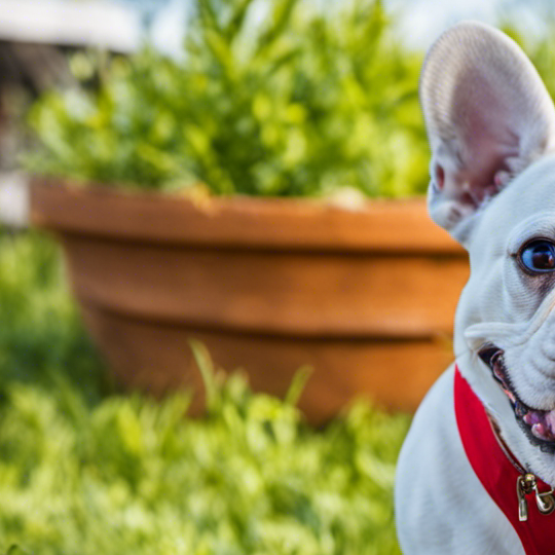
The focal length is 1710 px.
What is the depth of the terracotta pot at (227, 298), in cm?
155.1
